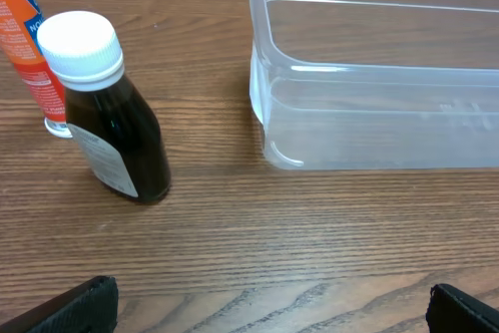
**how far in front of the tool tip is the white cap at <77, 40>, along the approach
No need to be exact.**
3in

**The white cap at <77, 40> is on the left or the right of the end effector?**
Left

